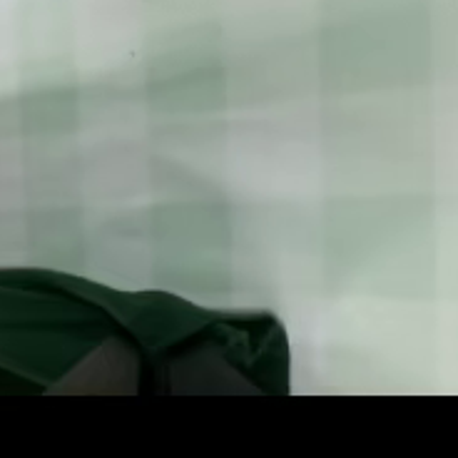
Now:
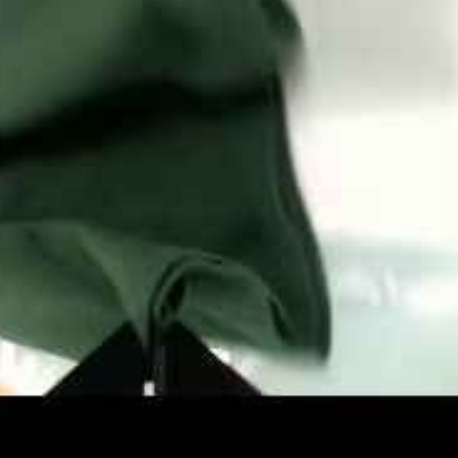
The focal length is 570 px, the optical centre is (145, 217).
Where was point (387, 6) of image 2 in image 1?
out of view
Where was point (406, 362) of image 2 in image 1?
out of view
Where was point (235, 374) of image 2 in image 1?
on the gripper
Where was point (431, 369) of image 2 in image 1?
out of view
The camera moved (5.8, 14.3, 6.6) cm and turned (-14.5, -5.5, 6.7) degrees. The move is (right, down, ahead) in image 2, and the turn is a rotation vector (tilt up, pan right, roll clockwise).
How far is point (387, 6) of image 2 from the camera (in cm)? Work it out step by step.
Match in image 1: out of view, so can't triangulate
Depth by eye ~ 17.9 cm
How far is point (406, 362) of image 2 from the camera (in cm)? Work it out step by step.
Match in image 1: out of view, so can't triangulate
Depth by eye ~ 21.8 cm
